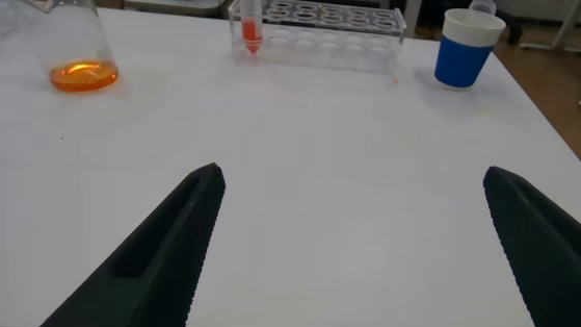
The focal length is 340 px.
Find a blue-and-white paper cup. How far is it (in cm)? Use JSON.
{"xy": [471, 30], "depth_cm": 42.0}
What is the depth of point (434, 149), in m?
0.385
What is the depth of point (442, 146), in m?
0.392
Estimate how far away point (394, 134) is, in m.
0.399
